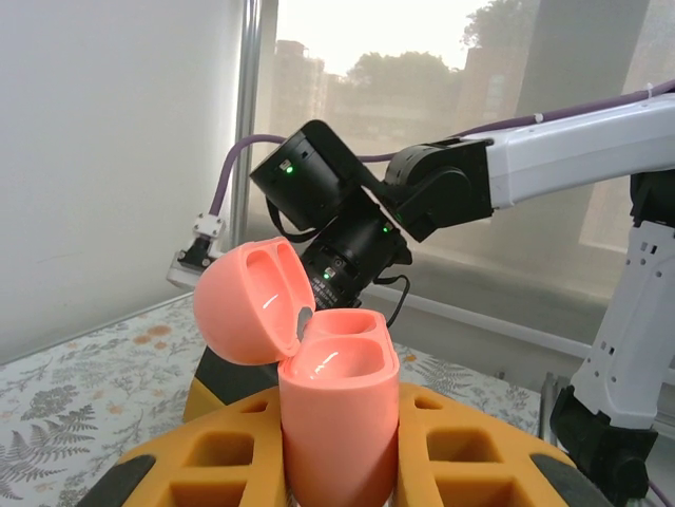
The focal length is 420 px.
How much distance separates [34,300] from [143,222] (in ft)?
0.767

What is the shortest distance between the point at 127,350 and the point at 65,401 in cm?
14.0

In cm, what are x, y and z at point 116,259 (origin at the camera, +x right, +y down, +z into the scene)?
(-41.5, 1.1, 79.1)

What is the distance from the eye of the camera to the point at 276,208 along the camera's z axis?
1.020 feet

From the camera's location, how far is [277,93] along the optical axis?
3.095 ft

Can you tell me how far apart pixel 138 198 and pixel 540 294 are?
0.795 m

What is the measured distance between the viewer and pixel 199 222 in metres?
0.301

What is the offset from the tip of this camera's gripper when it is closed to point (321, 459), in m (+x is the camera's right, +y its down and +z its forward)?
(-0.004, -0.002, -0.027)

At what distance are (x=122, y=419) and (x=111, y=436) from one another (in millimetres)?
31

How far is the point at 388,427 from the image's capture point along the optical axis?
0.068m

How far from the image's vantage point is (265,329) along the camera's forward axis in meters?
0.071

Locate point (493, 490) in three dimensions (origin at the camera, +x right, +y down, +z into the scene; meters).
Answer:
(0.023, 0.033, 0.058)

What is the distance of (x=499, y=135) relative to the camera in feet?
1.022

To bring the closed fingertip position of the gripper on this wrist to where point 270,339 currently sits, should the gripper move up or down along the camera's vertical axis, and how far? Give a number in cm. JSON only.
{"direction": "up", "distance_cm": 2.0}

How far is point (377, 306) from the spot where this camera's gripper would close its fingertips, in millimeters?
865

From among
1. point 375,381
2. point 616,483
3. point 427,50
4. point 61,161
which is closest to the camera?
point 375,381

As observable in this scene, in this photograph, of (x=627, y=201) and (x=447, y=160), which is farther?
(x=627, y=201)

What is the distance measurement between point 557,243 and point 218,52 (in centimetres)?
78.1

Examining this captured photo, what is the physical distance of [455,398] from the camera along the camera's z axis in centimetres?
66.2

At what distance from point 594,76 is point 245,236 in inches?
30.73

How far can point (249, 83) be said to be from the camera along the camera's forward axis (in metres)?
0.925

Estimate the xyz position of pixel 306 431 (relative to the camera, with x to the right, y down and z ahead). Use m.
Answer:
(-0.004, 0.028, 0.066)

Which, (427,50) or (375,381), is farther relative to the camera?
(427,50)

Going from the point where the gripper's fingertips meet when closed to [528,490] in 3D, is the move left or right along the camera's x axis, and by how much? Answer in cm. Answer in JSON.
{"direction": "right", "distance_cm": 2.5}

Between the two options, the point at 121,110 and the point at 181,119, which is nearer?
the point at 121,110

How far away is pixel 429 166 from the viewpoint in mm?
297

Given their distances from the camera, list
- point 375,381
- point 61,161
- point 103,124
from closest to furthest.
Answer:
point 375,381 < point 61,161 < point 103,124
